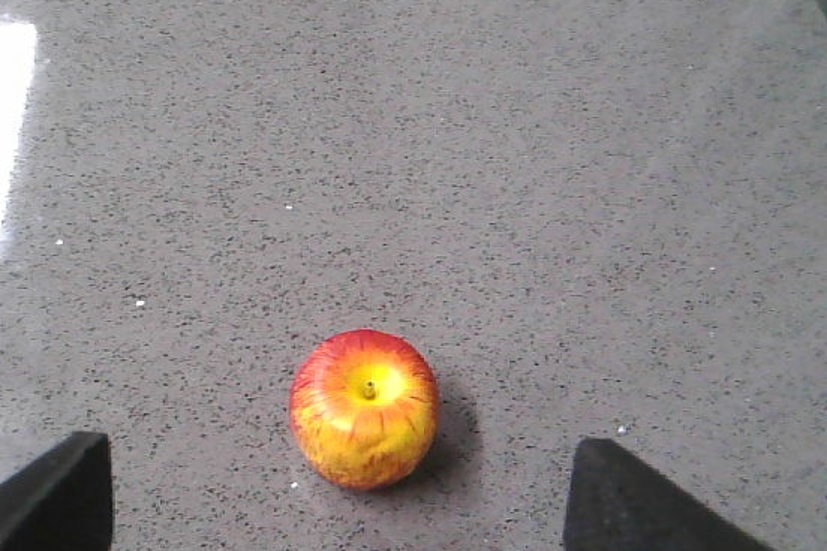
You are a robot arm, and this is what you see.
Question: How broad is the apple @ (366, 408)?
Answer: 7.0 centimeters

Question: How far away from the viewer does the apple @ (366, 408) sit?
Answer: 33.6 centimeters

